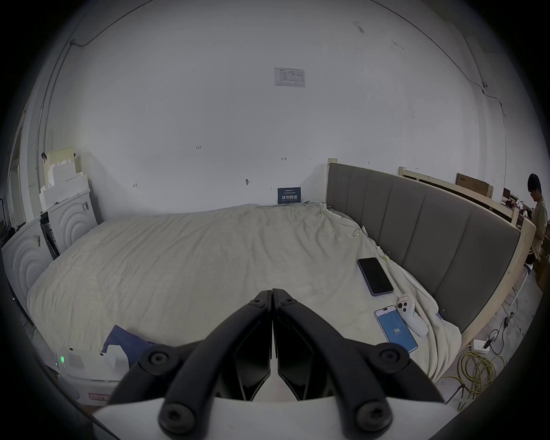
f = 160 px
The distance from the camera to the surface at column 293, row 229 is 77.9 cm.
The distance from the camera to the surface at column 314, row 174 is 120.0 cm.
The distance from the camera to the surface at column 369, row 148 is 115.3 cm.
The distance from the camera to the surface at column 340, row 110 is 101.4 cm.
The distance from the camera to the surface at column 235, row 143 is 104.6 cm.
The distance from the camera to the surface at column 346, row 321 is 33.2 cm.
